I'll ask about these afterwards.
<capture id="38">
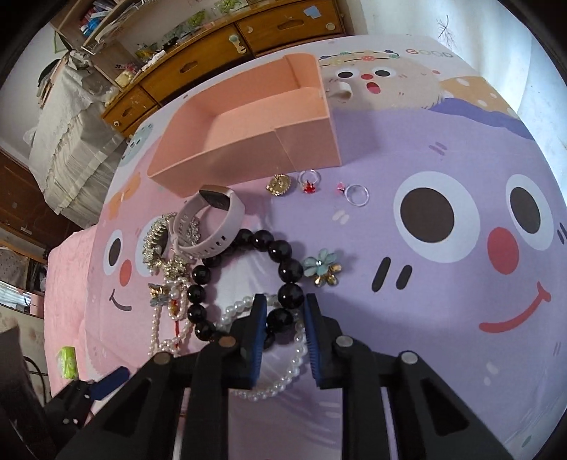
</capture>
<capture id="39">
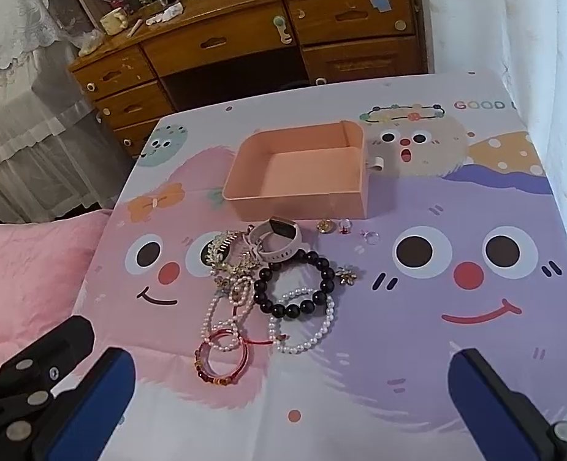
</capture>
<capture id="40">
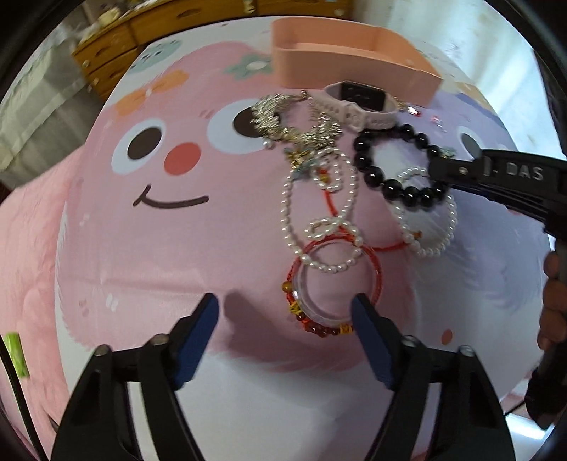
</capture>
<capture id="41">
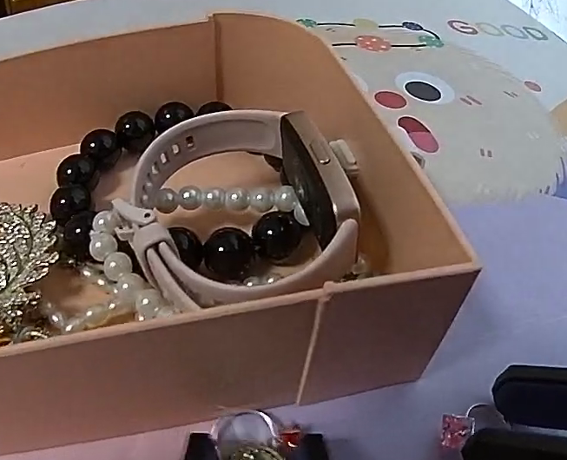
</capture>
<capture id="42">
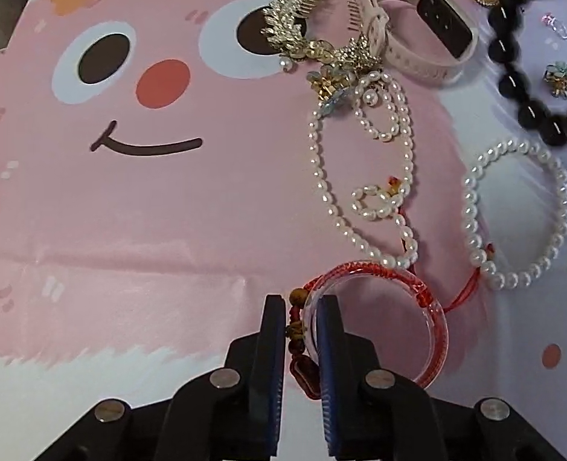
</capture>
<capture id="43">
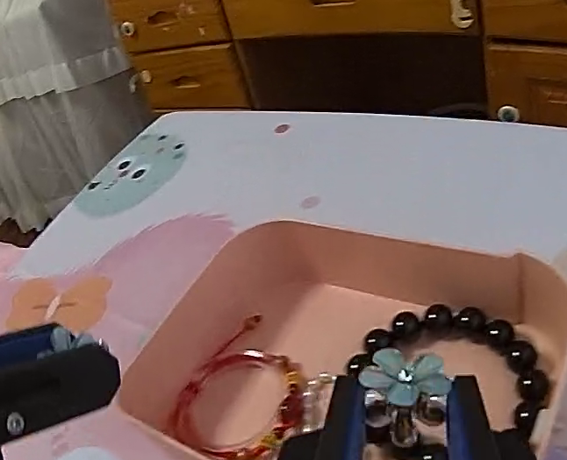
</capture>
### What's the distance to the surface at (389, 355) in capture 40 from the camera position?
6.6 centimeters

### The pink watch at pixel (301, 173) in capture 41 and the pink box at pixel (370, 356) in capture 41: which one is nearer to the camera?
The pink box

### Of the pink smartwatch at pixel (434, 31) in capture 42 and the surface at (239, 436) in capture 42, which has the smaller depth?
The surface at (239, 436) in capture 42

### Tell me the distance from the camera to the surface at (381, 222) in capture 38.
13.1 centimeters

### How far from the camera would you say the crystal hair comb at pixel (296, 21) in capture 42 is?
18.0 centimeters

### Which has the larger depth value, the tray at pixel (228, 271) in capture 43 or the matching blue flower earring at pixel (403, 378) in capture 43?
The tray

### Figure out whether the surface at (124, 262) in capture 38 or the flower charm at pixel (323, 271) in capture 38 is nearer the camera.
The flower charm at pixel (323, 271) in capture 38

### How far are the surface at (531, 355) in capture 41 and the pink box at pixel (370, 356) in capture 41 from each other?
6.4 centimeters

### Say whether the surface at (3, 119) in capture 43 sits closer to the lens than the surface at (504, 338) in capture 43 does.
No

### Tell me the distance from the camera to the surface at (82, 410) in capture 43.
13.6 centimeters

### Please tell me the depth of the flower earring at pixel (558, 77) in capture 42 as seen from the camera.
16.4 centimeters

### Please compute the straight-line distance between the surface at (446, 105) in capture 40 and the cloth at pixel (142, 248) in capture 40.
37.5 centimeters

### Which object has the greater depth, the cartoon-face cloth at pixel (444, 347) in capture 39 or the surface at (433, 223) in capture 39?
The surface at (433, 223) in capture 39

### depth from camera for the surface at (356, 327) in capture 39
36.8 centimeters

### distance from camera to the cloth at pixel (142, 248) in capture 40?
14.0 centimeters

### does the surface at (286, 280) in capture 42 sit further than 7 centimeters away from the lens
Yes

